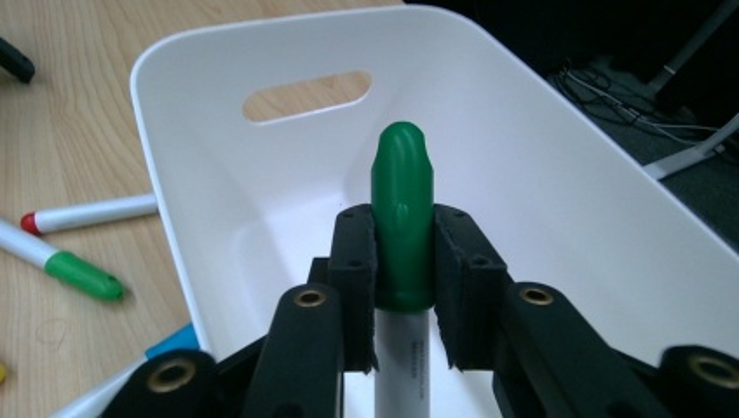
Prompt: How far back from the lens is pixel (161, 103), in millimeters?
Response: Roughly 163 mm.

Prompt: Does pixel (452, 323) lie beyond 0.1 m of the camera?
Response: No.

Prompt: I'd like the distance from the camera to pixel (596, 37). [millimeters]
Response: It's 1644 mm away.

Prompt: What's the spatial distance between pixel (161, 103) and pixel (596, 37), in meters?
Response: I'd say 1.968 m.

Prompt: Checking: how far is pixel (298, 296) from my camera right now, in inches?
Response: Depth: 2.7 in.

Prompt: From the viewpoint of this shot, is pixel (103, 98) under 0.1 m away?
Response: No.

